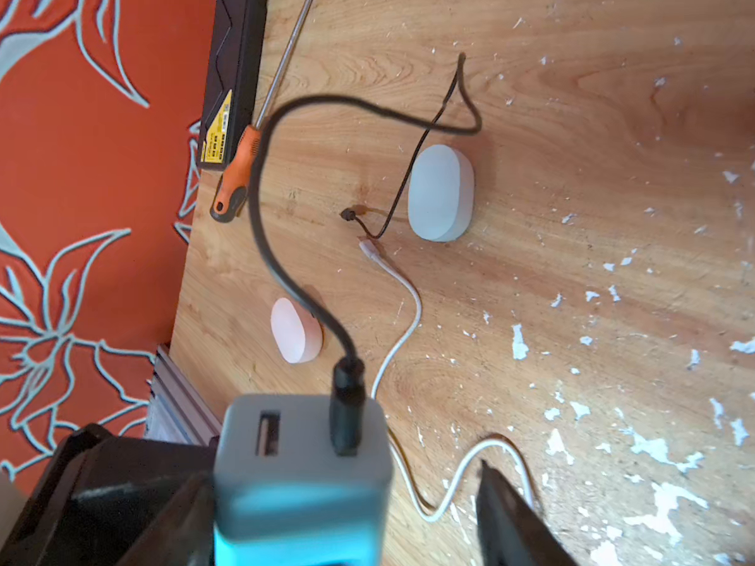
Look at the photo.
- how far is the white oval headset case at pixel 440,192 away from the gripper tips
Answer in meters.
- Around 0.211 meters to the white oval headset case at pixel 440,192.
